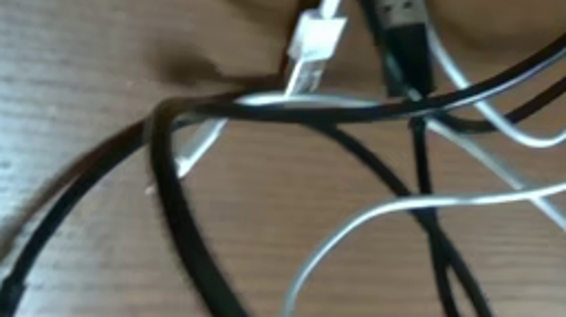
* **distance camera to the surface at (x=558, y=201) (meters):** 0.30
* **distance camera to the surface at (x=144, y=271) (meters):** 0.23
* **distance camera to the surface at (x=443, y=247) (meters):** 0.28
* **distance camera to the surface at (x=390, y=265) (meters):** 0.27
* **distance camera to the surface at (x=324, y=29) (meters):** 0.20
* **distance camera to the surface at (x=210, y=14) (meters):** 0.19
